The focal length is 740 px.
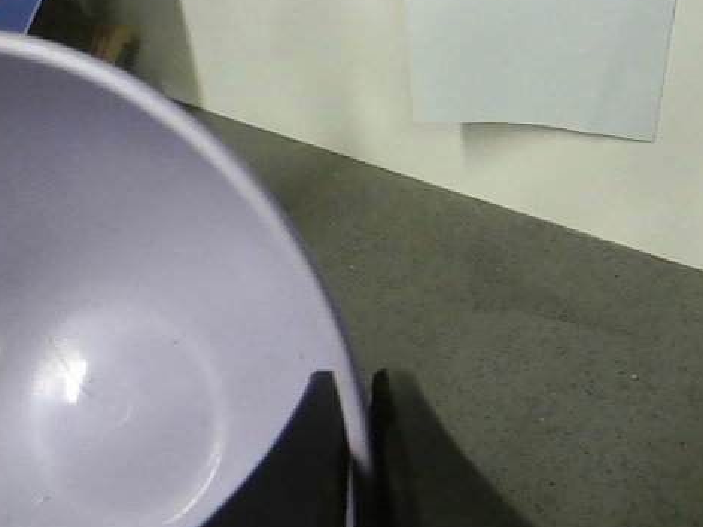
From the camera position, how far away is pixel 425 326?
619mm

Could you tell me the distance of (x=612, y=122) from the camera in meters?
0.588

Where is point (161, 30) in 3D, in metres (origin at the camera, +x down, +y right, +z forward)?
(-0.303, -0.246, 0.958)

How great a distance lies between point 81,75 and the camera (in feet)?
0.368

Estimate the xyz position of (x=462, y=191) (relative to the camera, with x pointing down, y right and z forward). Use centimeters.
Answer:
(-7.5, 11.5, 75.9)

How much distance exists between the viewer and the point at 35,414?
0.540 ft

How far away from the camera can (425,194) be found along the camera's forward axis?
2.534 ft

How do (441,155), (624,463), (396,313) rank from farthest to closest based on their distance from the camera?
(441,155), (396,313), (624,463)

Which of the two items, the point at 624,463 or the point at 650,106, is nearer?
the point at 624,463

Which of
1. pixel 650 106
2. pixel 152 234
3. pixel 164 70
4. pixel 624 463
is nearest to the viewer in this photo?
pixel 152 234

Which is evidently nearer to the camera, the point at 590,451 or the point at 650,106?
the point at 590,451

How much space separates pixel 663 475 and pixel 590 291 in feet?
0.592

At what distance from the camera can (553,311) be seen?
0.610 metres

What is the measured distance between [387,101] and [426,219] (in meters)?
0.130

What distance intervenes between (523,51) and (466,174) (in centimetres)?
18.2

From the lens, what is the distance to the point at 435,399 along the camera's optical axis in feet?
1.834

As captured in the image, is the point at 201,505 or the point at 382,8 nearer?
the point at 201,505

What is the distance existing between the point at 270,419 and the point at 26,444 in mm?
56

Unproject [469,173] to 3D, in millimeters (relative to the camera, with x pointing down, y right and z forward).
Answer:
(-91, 120, 739)

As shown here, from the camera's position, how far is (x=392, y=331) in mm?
623

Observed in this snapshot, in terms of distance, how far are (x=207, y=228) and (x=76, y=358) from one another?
0.048 meters

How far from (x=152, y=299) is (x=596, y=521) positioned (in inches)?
15.62

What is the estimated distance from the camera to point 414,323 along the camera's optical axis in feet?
2.049
